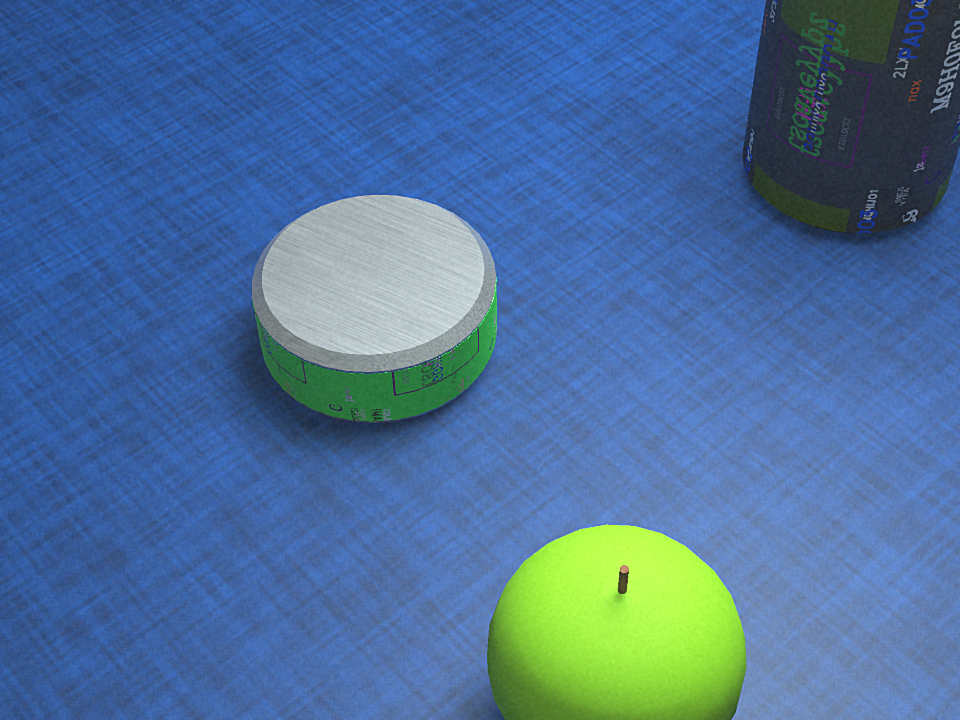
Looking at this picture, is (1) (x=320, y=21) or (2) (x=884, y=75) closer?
(2) (x=884, y=75)

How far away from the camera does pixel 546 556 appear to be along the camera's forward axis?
412mm

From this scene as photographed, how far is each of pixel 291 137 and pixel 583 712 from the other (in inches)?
12.28

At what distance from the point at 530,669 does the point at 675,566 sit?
0.158 feet

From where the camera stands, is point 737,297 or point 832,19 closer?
point 832,19

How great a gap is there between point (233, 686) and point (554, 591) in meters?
0.115

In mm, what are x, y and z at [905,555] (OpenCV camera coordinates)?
(136, 63, 480)

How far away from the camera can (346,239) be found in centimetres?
52.8

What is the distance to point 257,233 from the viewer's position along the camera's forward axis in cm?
58.1

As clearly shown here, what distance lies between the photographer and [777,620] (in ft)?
1.525

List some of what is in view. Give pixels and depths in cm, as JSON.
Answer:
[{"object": "can", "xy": [376, 308], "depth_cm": 50.6}]

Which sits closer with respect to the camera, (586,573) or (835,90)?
(586,573)

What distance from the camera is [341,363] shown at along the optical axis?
494mm

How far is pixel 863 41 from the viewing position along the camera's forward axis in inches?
19.82

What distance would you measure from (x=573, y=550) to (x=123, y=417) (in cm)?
19.0

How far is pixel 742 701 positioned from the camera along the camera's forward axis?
44.7 centimetres

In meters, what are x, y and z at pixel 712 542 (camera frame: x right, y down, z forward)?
(0.075, 0.059, 0.484)

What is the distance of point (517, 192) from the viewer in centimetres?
59.4
